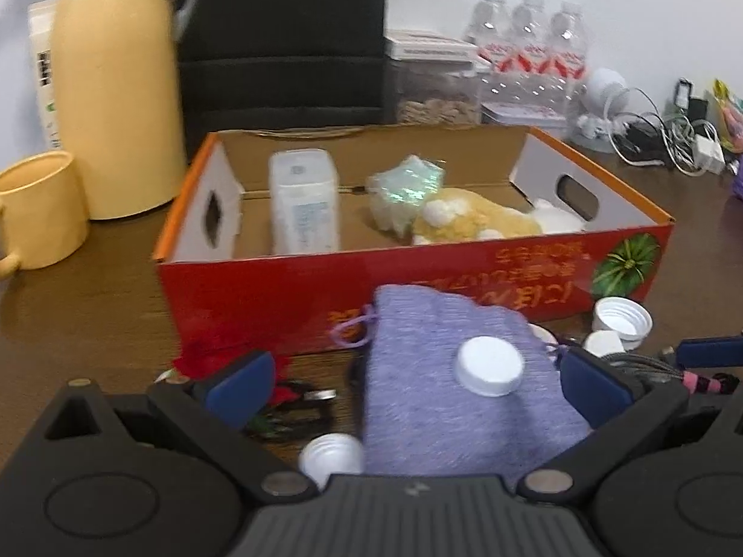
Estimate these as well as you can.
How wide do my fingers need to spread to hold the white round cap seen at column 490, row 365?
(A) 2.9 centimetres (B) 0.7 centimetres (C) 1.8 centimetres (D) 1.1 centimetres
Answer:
A
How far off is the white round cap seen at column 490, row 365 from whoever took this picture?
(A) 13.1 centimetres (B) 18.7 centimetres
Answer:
B
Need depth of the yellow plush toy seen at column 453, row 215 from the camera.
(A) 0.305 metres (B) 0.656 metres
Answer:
A
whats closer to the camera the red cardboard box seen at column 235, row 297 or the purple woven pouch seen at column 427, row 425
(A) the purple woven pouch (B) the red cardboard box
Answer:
A
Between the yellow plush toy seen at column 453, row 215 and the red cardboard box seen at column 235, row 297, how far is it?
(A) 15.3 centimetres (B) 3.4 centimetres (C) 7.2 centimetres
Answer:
A
